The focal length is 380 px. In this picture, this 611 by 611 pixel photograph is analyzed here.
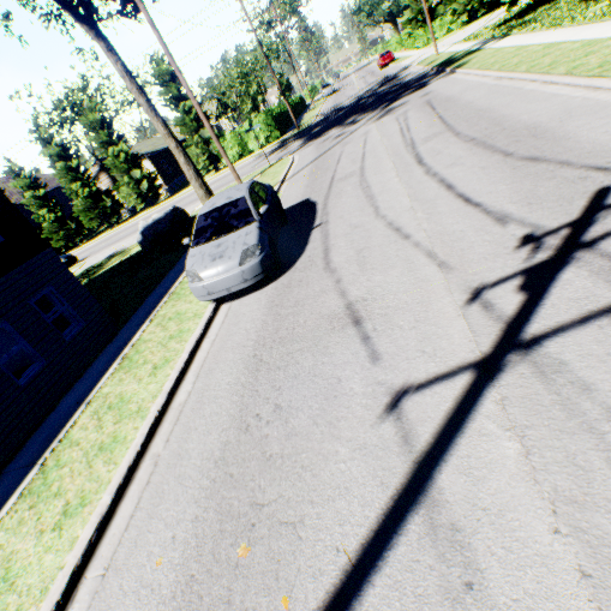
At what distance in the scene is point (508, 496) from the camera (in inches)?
107

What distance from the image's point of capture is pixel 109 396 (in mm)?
6772

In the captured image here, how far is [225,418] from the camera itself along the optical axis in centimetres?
493

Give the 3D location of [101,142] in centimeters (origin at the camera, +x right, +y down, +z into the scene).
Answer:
(-1964, -1567, 3630)

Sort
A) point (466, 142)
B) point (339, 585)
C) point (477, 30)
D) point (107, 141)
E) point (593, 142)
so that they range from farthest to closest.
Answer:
point (107, 141), point (477, 30), point (466, 142), point (593, 142), point (339, 585)

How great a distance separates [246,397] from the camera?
508 centimetres

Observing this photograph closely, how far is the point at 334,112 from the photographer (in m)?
32.5

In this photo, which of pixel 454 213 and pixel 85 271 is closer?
pixel 454 213

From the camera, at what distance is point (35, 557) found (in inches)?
166

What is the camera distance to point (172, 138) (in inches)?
720

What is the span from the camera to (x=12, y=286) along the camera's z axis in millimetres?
10848

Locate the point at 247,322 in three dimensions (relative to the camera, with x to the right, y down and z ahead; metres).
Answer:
(-1.06, 0.30, 6.96)

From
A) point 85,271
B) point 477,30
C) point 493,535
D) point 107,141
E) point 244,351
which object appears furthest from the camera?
point 107,141

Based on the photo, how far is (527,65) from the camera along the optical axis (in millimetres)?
12905

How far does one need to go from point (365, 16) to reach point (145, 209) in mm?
57005

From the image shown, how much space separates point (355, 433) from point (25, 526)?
446cm

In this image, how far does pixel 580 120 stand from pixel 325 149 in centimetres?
1264

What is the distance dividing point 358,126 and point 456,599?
20580 millimetres

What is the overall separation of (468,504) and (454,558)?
1.26 ft

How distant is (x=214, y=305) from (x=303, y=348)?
11.0 feet

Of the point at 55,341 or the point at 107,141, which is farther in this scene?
the point at 107,141

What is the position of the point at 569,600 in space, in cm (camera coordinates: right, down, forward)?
(145, 163, 216)
